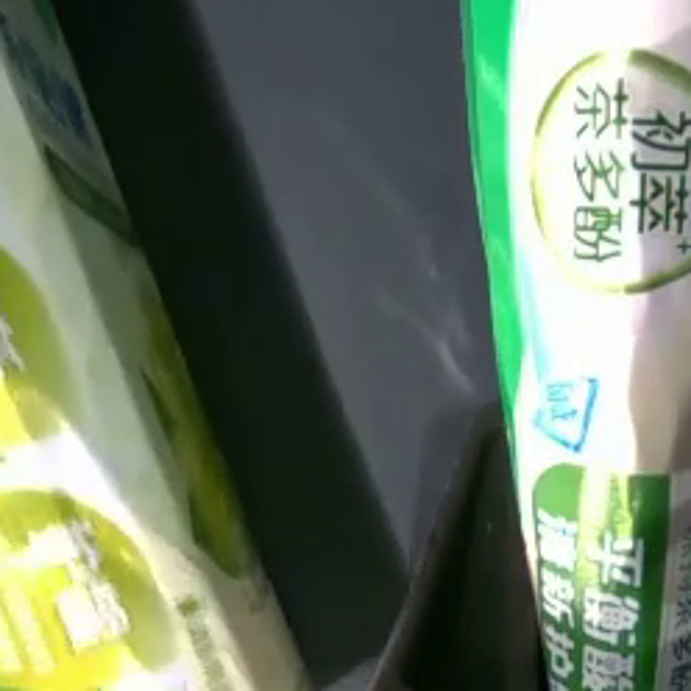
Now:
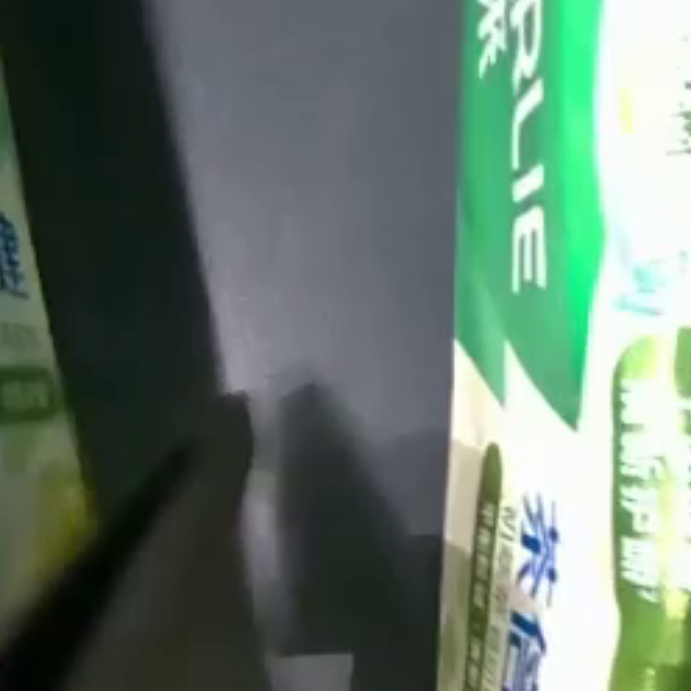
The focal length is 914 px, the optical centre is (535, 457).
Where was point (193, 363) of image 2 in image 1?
[235, 217]
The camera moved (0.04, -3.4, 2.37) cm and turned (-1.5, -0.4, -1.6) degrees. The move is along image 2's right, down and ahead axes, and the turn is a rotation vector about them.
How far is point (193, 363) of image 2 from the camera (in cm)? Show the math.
Same point in image 1: (235, 217)
Lens distortion: small
Without the rotation = (235, 217) rotated by (1.5, 0.4, 1.6) degrees = (247, 184)
Shift in y = 184 − 363 = -179 px
Pixels from centre = 184 − 457 = -273 px
Depth = (focal length × move down − pixels from centre × move ahead) / shift = (914 × (-3.4) − (-273) × 2.37) / (-179) = (-3107.6 − (-647.01)) / (-179) = -2460.59 / (-179) = 13.7 cm
